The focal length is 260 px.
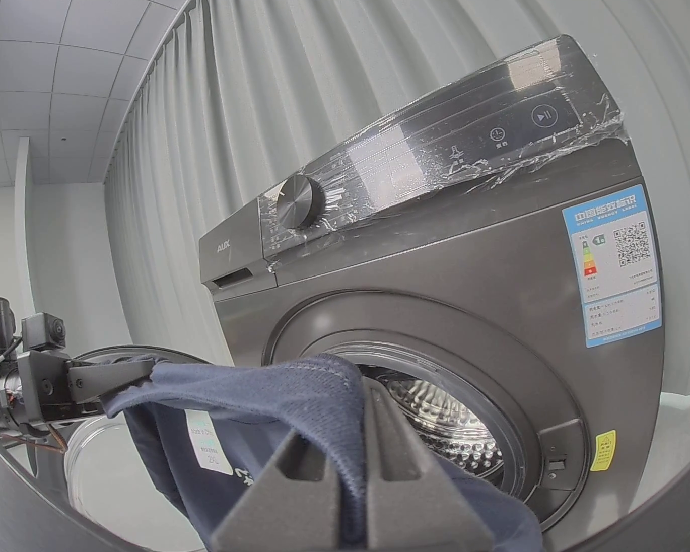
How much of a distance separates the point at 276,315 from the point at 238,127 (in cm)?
108.5

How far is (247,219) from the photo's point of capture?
34.3 cm

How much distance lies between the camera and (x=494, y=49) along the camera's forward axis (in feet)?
1.698

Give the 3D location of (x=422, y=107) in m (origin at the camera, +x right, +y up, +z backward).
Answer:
(0.067, 0.141, -0.188)

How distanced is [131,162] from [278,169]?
231.9cm

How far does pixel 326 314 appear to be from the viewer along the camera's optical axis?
310 millimetres

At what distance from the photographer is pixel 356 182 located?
0.233 metres

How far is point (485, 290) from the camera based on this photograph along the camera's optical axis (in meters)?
0.195

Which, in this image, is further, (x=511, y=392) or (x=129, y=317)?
(x=129, y=317)

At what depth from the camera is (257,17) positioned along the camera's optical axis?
2.874ft

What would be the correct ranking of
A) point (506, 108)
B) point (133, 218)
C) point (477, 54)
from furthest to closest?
1. point (133, 218)
2. point (477, 54)
3. point (506, 108)

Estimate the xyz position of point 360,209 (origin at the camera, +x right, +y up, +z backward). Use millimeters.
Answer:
(14, 60, -231)

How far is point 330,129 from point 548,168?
0.887 metres

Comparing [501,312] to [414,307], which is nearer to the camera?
[501,312]

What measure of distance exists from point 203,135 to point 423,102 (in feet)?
4.785

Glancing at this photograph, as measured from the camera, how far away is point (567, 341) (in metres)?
0.166

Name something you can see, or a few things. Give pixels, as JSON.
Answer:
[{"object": "drum", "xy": [442, 418]}, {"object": "shirt", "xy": [265, 403]}]

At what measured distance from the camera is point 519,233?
16.9 centimetres
